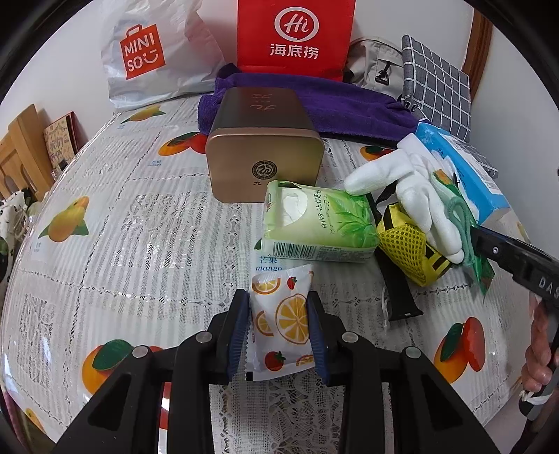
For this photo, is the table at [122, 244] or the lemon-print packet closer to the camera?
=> lemon-print packet
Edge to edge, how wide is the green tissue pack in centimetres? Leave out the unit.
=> 5.1
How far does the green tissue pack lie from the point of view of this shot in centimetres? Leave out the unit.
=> 12.9
